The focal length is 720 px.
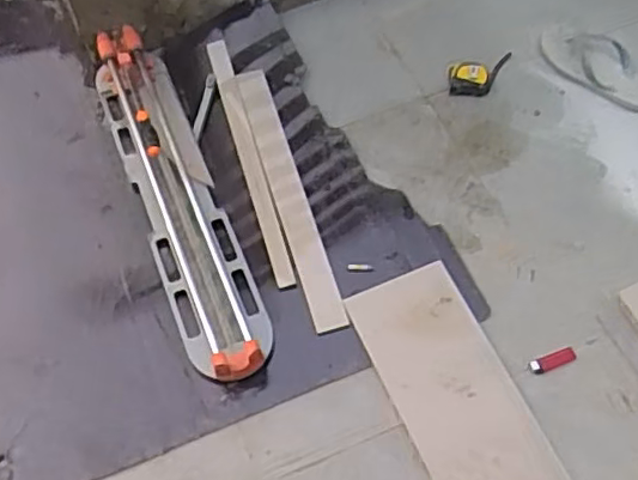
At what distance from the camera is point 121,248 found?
4.234ft

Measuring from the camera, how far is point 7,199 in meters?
1.348

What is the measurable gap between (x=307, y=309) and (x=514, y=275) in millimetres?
372

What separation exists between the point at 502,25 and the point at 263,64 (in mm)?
570

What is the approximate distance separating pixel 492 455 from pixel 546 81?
30.87 inches

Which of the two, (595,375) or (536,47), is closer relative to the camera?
(595,375)

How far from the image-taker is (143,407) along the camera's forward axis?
1150mm

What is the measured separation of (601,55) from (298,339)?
88.1cm

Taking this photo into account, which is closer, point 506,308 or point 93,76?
point 506,308

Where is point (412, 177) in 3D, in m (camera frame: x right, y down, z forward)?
(0.177, -0.118, 1.380)

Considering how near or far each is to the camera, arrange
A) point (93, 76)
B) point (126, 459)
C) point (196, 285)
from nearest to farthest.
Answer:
point (126, 459), point (196, 285), point (93, 76)

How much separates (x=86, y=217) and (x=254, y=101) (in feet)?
2.223

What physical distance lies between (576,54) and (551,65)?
2.20 inches

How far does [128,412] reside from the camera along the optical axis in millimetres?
1148

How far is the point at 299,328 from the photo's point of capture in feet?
3.944

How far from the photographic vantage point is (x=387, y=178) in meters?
1.378

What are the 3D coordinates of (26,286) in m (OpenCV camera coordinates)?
(-0.516, 0.083, 1.276)

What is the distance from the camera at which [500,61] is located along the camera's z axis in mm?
1512

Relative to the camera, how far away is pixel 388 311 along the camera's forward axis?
1226 mm

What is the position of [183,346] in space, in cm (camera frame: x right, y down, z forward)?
(-22.5, 17.7, 119.8)

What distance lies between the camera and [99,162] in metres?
1.371

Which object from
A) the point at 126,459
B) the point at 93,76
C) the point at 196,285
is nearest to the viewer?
the point at 126,459

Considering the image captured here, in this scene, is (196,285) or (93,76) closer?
(196,285)
